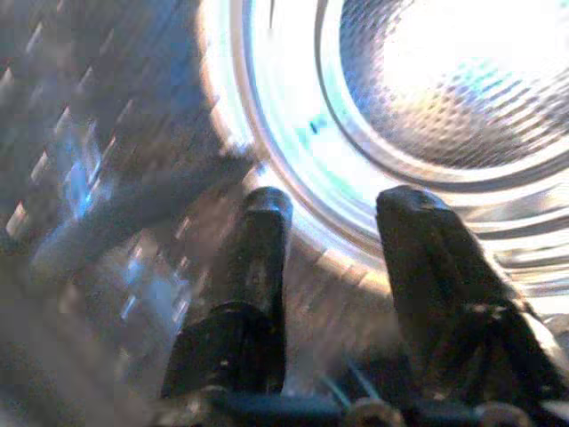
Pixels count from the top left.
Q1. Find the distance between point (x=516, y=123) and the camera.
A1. 0.426 meters

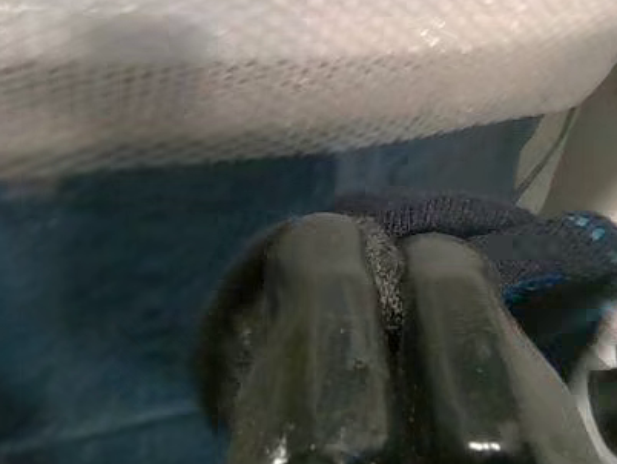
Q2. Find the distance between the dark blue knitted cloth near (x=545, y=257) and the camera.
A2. 0.110 meters

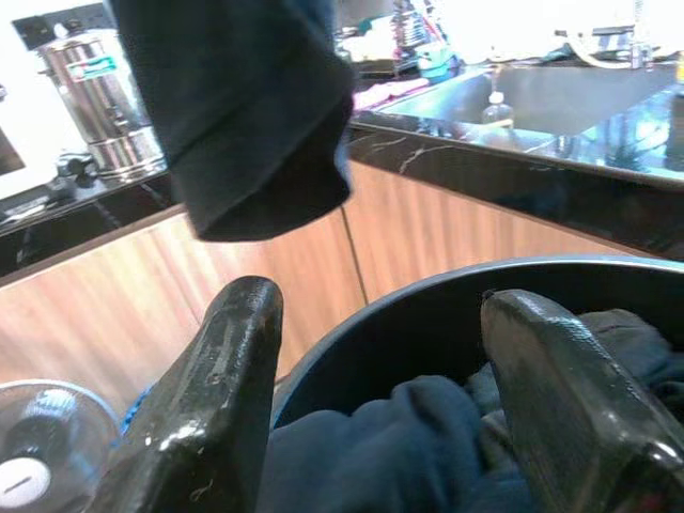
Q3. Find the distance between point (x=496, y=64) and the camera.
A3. 1.160 meters

